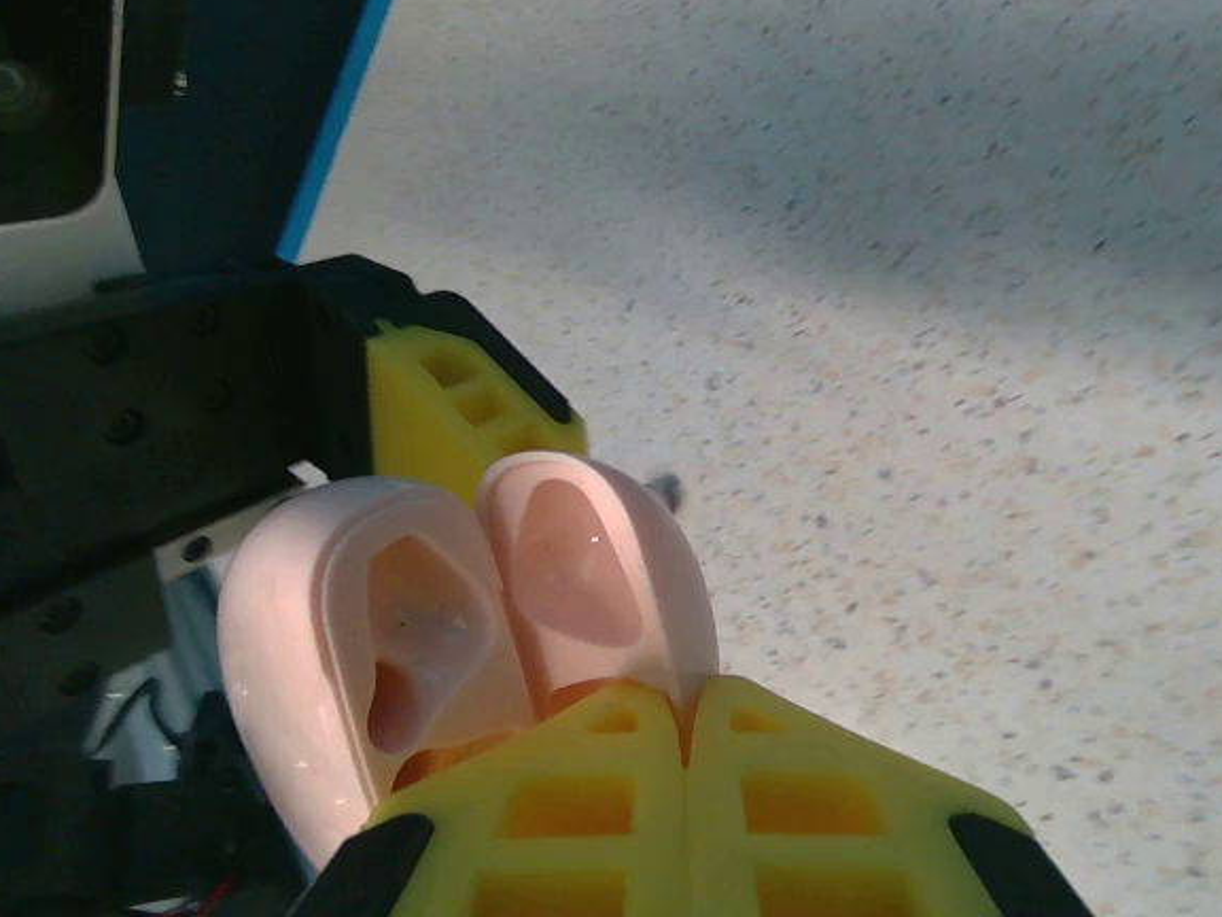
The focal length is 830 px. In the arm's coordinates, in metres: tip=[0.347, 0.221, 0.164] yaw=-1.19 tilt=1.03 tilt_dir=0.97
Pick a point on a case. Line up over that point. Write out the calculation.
Case: pixel (472, 620)
Going straight down, the gripper lands at: (1116, 710)
Gap right in the image ≈ -0.014 m
Gap up in the image ≈ 0.011 m
Image right, in the arm's axes = (cos(yaw), sin(yaw)) = (cos(-1.19), sin(-1.19)) = (0.372, -0.928)
Image up, in the arm's axes = (-sin(yaw), cos(yaw)) = (0.928, 0.372)
Move = gap right · image right + gap up · image up = -0.014 · (0.372, -0.928) + 0.011 · (0.928, 0.372) = (0.005, 0.017) m
New position = tip + move = (0.347, 0.221) + (0.005, 0.017) = (0.352, 0.238) m
Distance to move = √(0.005² + 0.017²) = 0.018 m
Lined up to begin with (within 0.02 m)? 0.018 < 0.02, so yes
